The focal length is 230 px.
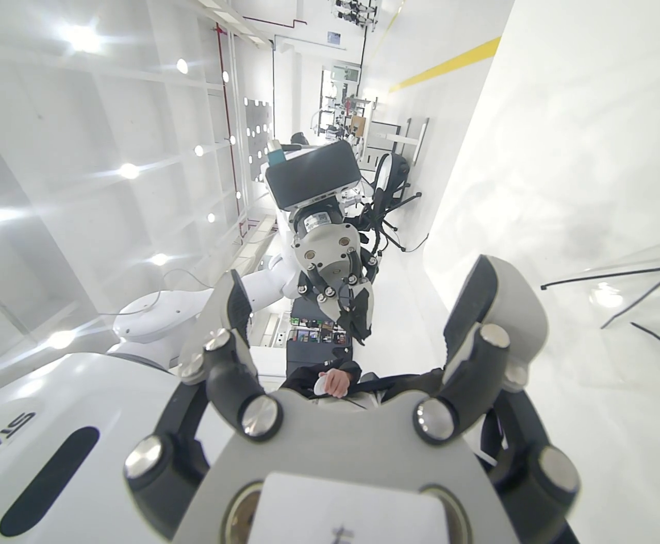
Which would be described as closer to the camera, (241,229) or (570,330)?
(570,330)

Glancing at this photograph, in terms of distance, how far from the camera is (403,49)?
363.6cm

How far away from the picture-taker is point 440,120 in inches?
85.75

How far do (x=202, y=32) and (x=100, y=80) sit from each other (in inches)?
115.44

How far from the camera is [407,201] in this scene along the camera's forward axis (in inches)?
100.29

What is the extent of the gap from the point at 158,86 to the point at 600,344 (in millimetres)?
6713

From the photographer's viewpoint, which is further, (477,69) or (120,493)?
(477,69)

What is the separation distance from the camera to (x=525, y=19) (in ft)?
1.18

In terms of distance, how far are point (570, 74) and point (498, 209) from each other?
0.566 ft

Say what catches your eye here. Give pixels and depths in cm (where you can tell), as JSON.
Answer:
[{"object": "printed label", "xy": [317, 219]}, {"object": "white shell", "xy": [78, 386], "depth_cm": 26.3}]

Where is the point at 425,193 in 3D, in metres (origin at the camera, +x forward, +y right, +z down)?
(2.319, 0.761, -0.619)

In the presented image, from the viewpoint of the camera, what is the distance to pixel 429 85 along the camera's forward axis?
8.351 ft

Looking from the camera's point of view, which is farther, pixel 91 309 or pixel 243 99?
pixel 243 99

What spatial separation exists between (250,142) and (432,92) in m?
5.66

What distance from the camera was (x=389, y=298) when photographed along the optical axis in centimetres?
311.7

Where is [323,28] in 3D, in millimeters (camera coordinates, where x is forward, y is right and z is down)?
(5832, -683, -5742)

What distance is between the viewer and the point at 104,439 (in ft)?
0.78

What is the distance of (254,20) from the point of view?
228.74 inches
